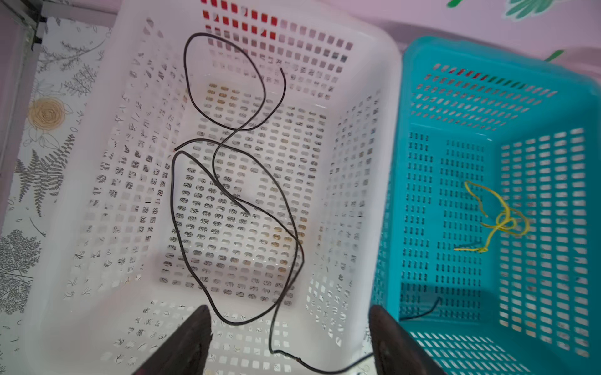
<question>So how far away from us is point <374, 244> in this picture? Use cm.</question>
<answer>19.2 cm</answer>
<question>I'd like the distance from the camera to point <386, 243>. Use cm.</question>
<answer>20.1 cm</answer>
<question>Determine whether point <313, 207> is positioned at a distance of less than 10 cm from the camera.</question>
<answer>no</answer>
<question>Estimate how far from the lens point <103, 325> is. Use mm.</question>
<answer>191 mm</answer>
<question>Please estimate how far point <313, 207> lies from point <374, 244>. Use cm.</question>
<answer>11.0 cm</answer>
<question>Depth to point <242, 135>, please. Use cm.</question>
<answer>28.7 cm</answer>
